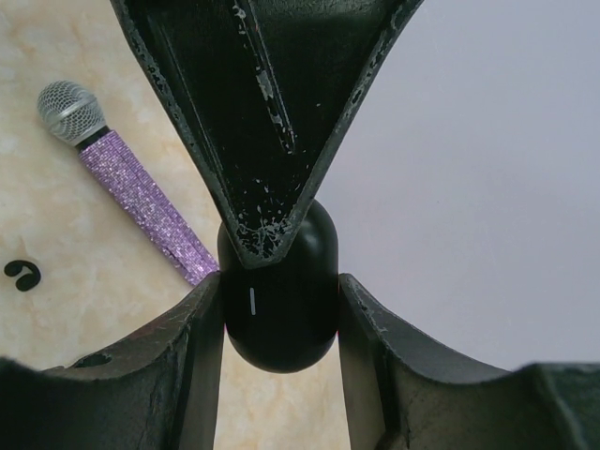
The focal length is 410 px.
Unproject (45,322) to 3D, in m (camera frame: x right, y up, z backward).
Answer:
(-0.212, -0.081, -0.331)

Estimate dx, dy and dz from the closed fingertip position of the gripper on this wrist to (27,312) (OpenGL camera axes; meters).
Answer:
(-0.216, -0.050, -0.174)

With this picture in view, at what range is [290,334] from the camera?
0.431 feet

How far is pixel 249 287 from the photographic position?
4.97 inches

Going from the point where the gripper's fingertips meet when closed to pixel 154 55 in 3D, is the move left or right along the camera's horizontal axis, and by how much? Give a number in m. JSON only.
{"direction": "left", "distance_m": 0.026}

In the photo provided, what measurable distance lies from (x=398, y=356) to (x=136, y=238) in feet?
1.248

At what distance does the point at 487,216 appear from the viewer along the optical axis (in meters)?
0.525

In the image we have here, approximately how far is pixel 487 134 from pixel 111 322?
482 mm

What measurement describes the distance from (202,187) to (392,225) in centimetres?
28.2

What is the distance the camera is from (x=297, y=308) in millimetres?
129

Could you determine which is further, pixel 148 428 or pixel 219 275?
pixel 219 275

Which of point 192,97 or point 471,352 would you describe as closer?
point 192,97

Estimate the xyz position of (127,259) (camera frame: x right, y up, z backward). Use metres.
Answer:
(-0.170, -0.034, -0.398)

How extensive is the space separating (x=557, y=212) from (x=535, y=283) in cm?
9.1

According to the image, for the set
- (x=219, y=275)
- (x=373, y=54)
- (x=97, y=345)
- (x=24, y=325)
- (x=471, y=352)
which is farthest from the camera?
(x=471, y=352)

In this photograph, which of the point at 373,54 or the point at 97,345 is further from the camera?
the point at 97,345

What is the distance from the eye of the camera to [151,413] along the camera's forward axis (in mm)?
63

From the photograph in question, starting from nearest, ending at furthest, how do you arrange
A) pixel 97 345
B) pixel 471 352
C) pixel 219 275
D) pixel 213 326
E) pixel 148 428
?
pixel 148 428
pixel 213 326
pixel 219 275
pixel 97 345
pixel 471 352

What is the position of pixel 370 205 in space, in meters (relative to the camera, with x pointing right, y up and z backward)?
(0.107, 0.029, -0.620)

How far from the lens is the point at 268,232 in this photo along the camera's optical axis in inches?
4.55

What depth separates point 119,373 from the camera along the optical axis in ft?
0.201

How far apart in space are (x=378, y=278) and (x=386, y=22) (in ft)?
1.843

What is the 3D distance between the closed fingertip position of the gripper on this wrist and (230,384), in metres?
0.356

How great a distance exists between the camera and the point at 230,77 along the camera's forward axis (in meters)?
0.096

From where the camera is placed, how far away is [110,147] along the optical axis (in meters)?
0.362

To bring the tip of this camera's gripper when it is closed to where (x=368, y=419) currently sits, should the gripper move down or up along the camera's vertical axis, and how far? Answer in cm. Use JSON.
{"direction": "down", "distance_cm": 2.4}

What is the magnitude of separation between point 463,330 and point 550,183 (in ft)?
0.732
